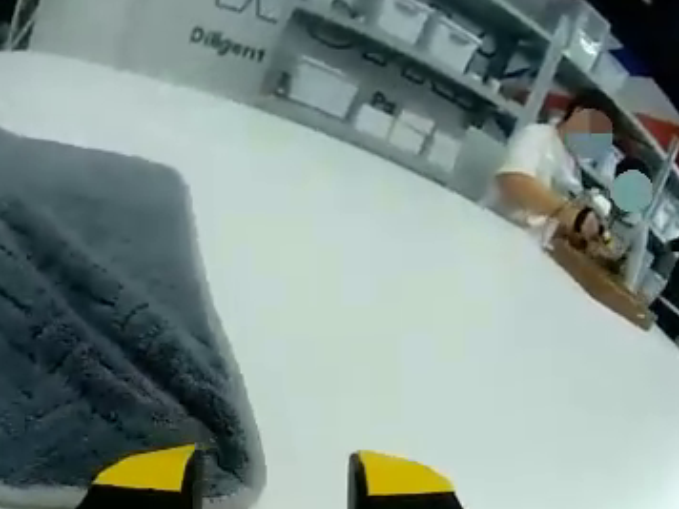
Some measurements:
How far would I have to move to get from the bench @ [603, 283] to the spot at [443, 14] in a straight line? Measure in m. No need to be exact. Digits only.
2.38
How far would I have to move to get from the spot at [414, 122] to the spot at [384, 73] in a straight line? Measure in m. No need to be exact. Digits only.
0.48
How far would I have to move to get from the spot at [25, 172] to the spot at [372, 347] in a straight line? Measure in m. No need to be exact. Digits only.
0.28
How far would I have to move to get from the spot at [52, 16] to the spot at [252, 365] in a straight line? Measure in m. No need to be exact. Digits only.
2.97
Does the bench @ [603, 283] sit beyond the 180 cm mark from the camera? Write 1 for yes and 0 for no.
0
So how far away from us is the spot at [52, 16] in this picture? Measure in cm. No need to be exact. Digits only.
184
